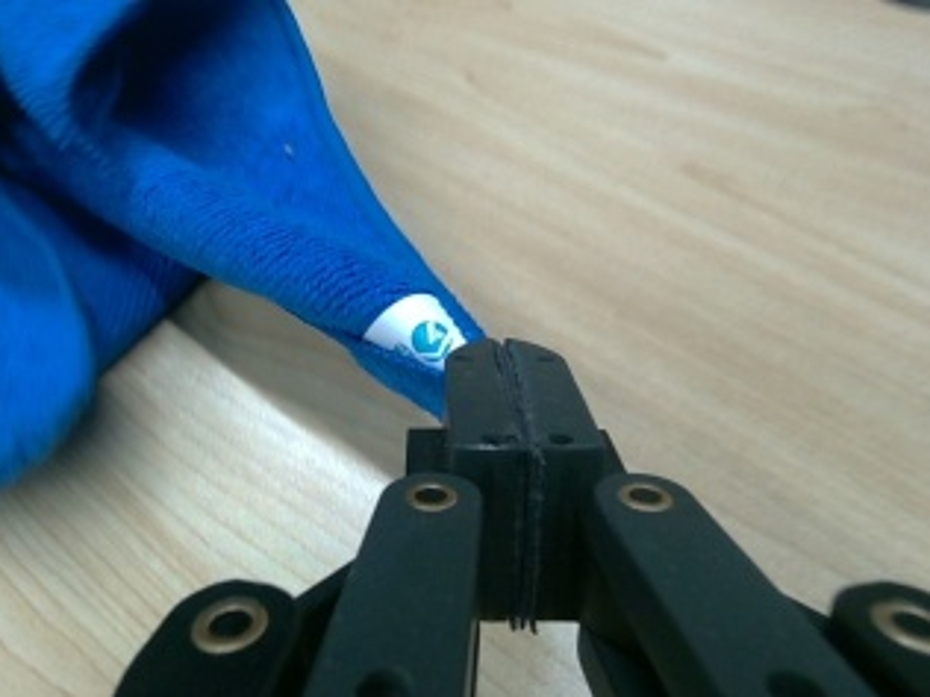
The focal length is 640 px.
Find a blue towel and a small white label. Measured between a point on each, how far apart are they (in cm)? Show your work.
Blue towel: at (48, 98), depth ≈ 15.4 cm
Small white label: at (410, 330), depth ≈ 12.5 cm
Difference across the image ≈ 10.6 cm
Depth difference = 15.4 - 12.5 = 2.9 cm
Distance = √(difference across the image² + depth difference²) = √(10.6² + 2.9²) = 11.0 cm
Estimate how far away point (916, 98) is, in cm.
21.5
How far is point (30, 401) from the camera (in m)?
0.160
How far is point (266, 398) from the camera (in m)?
0.167
